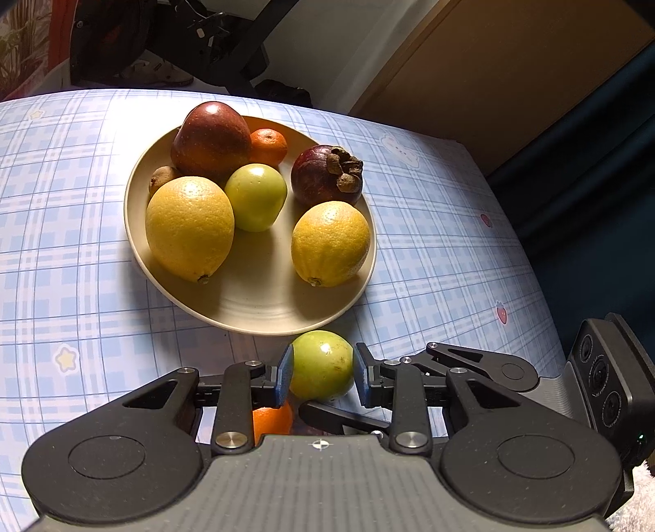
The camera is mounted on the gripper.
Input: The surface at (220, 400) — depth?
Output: 7.7 cm.
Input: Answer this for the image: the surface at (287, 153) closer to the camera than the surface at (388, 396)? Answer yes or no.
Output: No.
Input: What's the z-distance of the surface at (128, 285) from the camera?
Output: 16.0 cm.
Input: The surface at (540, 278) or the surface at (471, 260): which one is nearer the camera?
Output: The surface at (471, 260).
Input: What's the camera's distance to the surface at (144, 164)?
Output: 17.2 cm.
